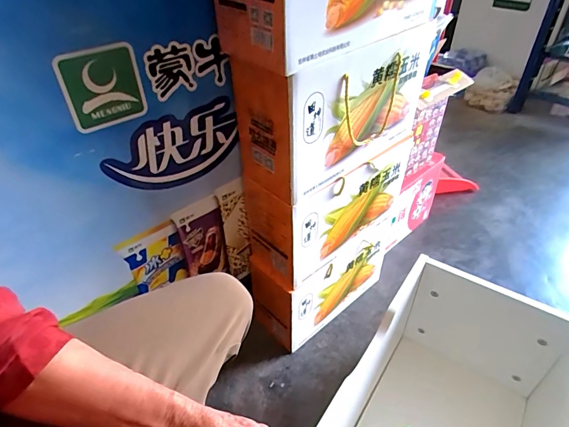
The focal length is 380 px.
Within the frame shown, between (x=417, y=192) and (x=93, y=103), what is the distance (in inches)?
32.83

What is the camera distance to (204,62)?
0.558m

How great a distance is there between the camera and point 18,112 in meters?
0.428

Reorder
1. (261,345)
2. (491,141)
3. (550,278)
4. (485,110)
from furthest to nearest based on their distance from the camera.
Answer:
(485,110) > (491,141) > (550,278) > (261,345)

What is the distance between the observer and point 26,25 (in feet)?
1.312

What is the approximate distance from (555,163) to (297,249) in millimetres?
1254

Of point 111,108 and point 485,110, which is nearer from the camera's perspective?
point 111,108

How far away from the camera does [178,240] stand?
0.682m

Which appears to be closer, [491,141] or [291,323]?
[291,323]

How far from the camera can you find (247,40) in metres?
0.497

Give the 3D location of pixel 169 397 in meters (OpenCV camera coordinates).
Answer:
(-0.101, 0.161, 0.334)

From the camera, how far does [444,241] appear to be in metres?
1.147

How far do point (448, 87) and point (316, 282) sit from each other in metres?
0.513

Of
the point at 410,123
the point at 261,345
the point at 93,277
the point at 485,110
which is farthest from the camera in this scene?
the point at 485,110

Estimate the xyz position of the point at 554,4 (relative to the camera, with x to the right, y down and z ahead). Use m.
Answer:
(1.019, -0.789, 1.436)

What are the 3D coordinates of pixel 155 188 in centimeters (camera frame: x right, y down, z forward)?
(-20.3, -4.0, 59.7)

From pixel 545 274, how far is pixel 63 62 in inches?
47.05

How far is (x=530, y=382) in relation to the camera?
73.3 centimetres

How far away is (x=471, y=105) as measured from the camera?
67.14 inches

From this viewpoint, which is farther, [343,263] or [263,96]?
[343,263]

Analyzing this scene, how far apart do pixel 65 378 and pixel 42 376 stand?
1.7 centimetres

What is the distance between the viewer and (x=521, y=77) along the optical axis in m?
1.698

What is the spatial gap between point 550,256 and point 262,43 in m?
1.063
